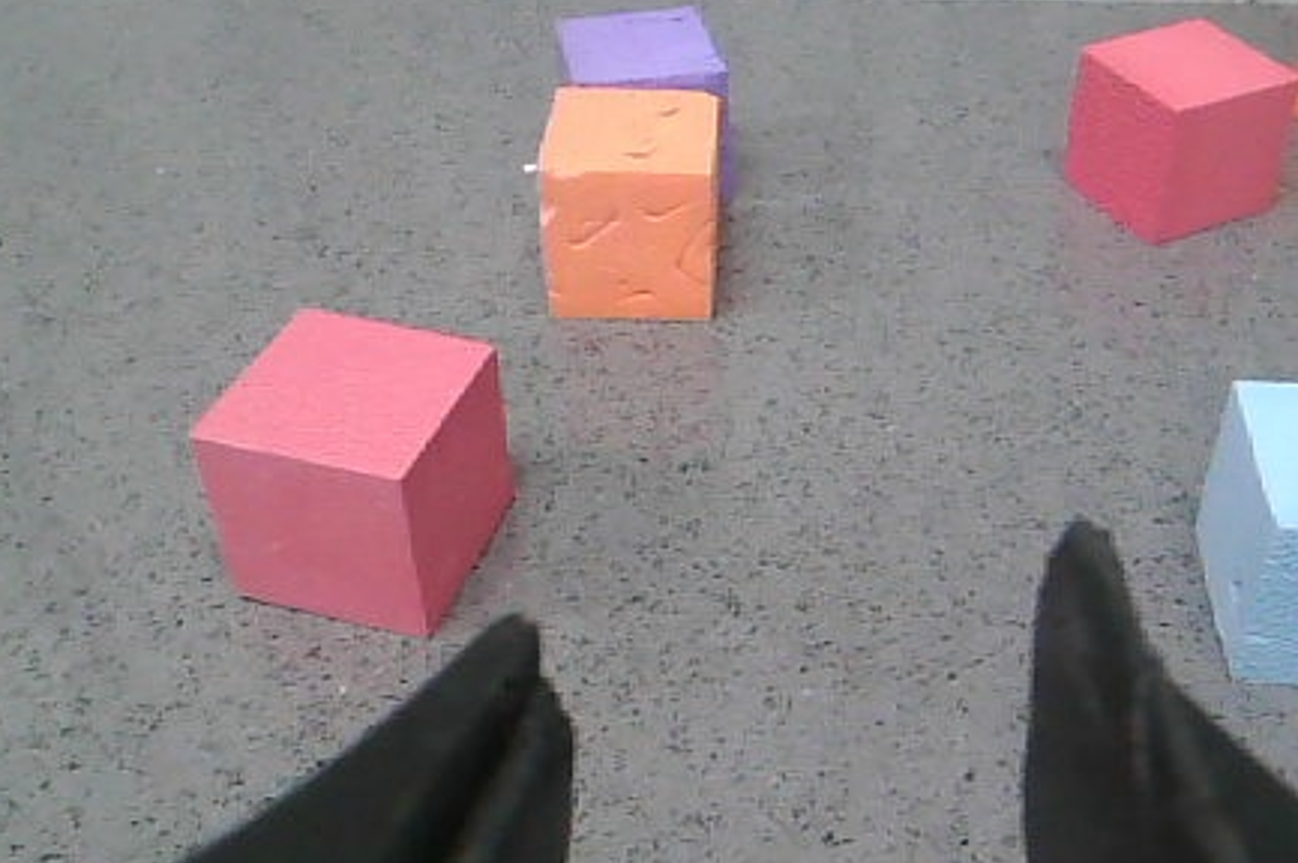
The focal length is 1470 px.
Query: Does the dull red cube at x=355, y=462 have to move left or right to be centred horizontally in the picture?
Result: Right.
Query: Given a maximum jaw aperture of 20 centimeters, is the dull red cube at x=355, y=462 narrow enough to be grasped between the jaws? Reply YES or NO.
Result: YES.
